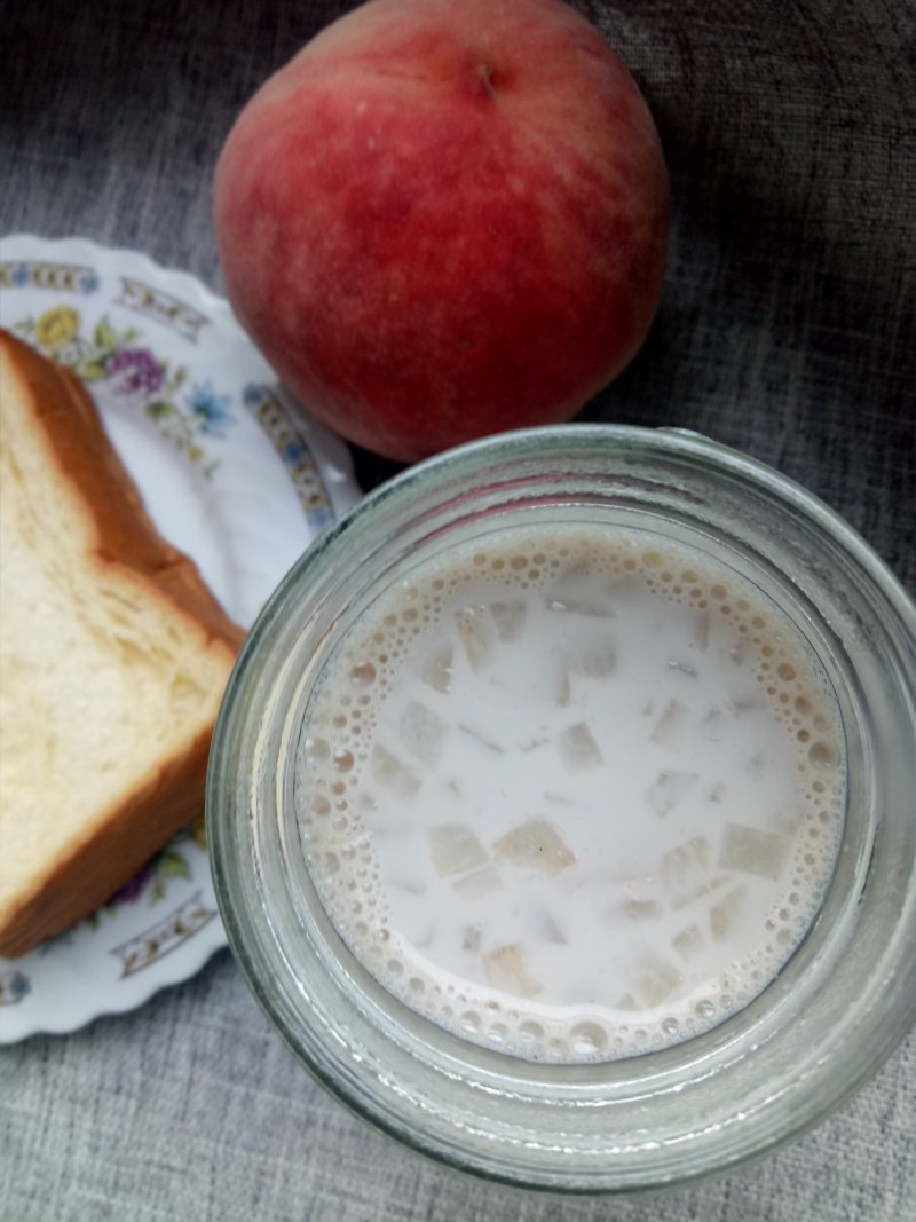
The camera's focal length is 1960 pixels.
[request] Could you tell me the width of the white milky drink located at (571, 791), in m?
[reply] Probably around 0.062 metres.
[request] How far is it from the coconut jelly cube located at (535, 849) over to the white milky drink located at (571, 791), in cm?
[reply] Close to 0.8 centimetres.
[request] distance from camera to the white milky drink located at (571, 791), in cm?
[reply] 22.2 centimetres from the camera.
